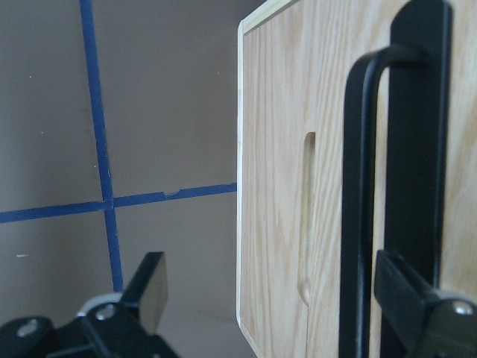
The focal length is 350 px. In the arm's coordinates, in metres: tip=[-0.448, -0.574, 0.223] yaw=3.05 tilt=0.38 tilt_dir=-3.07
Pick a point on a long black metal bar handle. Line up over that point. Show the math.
Long black metal bar handle: pixel (365, 74)
Going straight down, the gripper lands at: (182, 188)
Error right in the image: about 0.028 m
Error up in the image: about 0.080 m
Image right, in the arm's axes = (cos(yaw), sin(yaw)) = (cos(3.05), sin(3.05)) = (-0.996, 0.091)
Image up, in the arm's axes = (-sin(yaw), cos(yaw)) = (-0.091, -0.996)
Move = error right * image right + error up * image up = 0.028 * (-0.996, 0.091) + 0.080 * (-0.091, -0.996) = (-0.035, -0.077) m
New position = tip + move = (-0.448, -0.574) + (-0.035, -0.077) = (-0.483, -0.651) m
Distance to move = sqrt((-0.035)^2 + (-0.077)^2) = 0.085 m
Already lined up (within 0.02 m)? 0.085 >= 0.02, so no
